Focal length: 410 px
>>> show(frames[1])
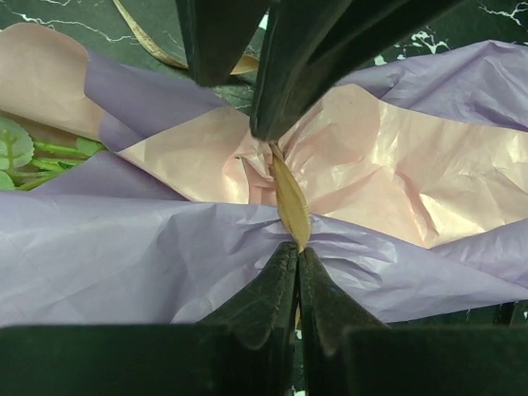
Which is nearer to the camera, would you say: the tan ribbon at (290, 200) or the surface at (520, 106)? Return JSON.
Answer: {"answer": "tan ribbon at (290, 200)"}
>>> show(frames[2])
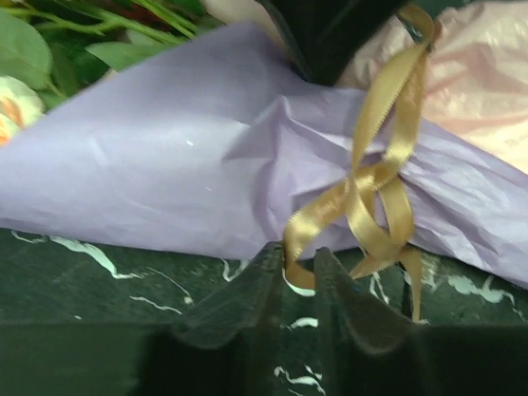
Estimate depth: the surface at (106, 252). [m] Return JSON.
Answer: {"answer_m": 0.238}
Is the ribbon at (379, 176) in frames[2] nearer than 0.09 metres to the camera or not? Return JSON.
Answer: {"answer": false}
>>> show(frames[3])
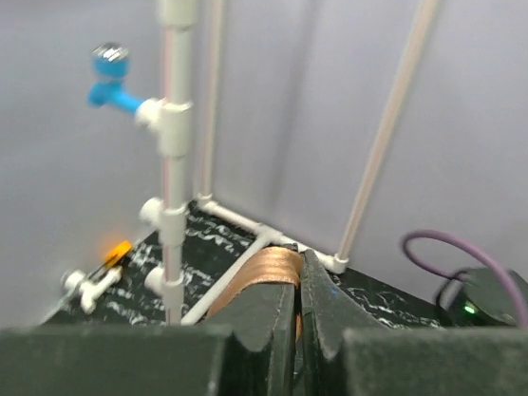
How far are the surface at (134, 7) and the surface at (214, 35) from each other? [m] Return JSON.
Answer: {"answer_m": 0.173}
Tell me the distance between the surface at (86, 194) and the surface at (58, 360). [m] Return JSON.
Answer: {"answer_m": 0.792}
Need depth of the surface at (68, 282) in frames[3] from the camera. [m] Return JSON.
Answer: {"answer_m": 0.807}
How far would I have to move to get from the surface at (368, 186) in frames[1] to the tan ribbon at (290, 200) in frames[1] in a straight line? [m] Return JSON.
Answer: {"answer_m": 0.042}
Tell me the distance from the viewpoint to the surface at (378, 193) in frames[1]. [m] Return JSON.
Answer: {"answer_m": 0.171}
